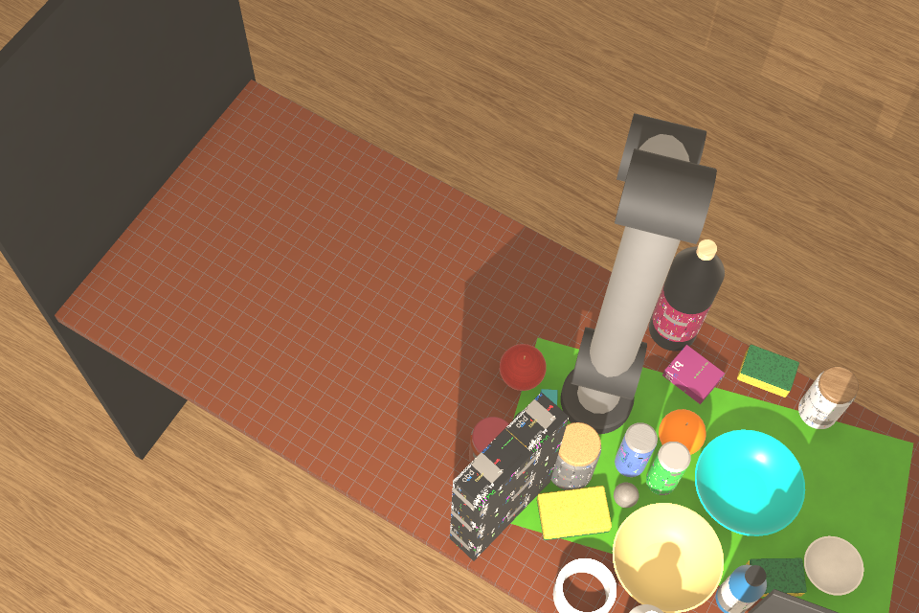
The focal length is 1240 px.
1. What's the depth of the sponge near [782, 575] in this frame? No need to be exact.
2.0 meters
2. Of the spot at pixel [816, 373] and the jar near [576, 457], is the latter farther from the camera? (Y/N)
N
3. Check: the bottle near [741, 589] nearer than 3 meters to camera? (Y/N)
Y
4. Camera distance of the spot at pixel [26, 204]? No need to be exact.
2.0 meters
